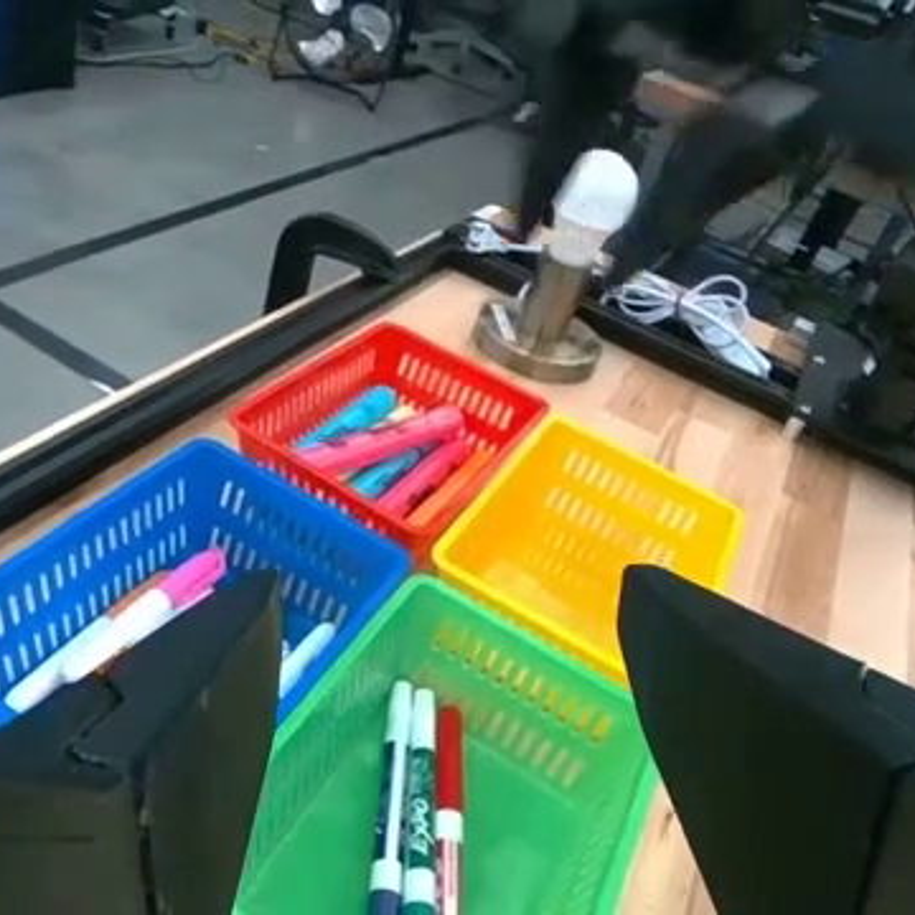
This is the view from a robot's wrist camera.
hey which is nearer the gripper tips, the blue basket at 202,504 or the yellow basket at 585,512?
the blue basket
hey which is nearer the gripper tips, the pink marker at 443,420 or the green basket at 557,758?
the green basket
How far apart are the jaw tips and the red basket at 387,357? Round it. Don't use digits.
forty centimetres
